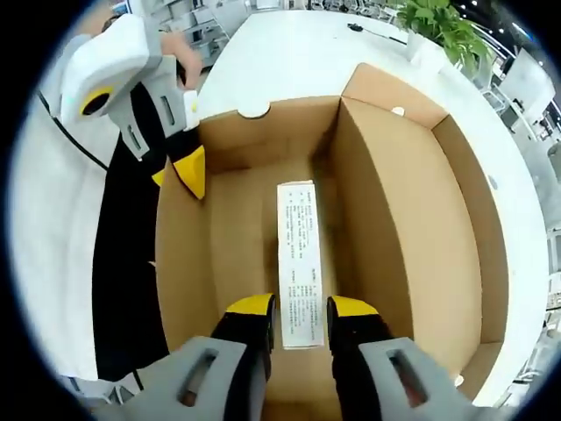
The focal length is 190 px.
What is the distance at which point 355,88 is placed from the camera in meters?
0.128

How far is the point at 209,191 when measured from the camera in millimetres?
198

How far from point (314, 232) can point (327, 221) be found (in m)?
0.066

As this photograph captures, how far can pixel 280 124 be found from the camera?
15.4 centimetres

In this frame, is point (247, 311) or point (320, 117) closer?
point (247, 311)

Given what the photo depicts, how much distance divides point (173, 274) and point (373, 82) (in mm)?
227

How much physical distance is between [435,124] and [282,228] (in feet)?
0.775

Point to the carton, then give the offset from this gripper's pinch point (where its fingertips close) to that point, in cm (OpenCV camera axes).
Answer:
[298, 254], offset (-0.9, -2.9, -0.6)

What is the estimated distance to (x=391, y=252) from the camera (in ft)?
0.337

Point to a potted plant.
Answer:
(438, 35)

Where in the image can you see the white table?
(288, 61)

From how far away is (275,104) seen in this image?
0.134 meters

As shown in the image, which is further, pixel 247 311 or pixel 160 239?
pixel 160 239

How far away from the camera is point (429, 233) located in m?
0.104

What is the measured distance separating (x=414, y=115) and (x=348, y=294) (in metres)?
0.213

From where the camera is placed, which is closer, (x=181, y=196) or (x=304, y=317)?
(x=304, y=317)

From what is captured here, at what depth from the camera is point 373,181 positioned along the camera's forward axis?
11.6 cm

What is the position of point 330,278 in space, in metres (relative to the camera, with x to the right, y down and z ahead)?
(0.034, 0.062, 0.172)

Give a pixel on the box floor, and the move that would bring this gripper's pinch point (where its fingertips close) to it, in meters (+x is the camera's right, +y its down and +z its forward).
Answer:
(237, 227), offset (-0.073, -0.042, 0.063)

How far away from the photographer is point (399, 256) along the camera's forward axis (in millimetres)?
95

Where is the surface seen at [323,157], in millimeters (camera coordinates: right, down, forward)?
(34, -68, 208)
